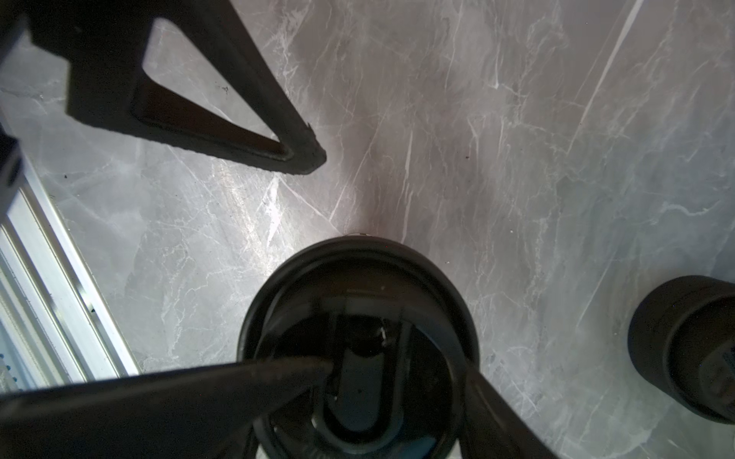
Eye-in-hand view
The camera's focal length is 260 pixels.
does the black sip lid located at 358,337 fall within 1.5 inches of gripper tips
Yes or no?
yes

